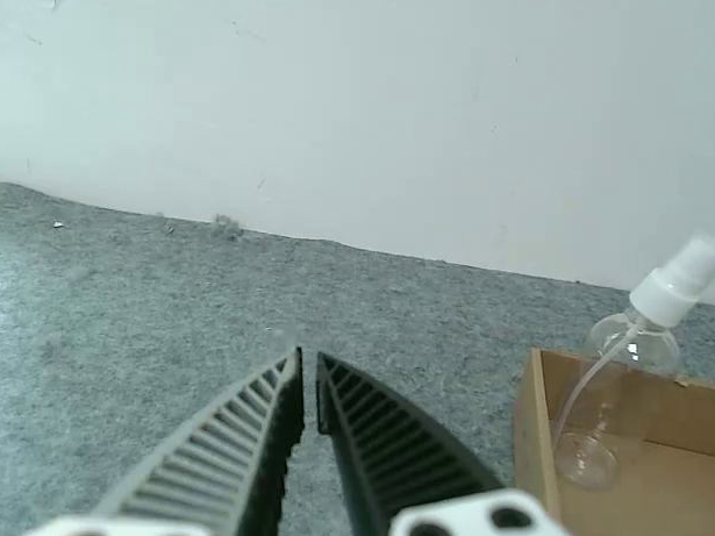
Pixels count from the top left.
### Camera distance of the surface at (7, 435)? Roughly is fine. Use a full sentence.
Looking through the camera, the surface at (7, 435) is about 11 inches away.

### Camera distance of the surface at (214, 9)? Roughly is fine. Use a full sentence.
Looking through the camera, the surface at (214, 9) is about 17 inches away.

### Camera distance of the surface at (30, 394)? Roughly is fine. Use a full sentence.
Looking through the camera, the surface at (30, 394) is about 12 inches away.

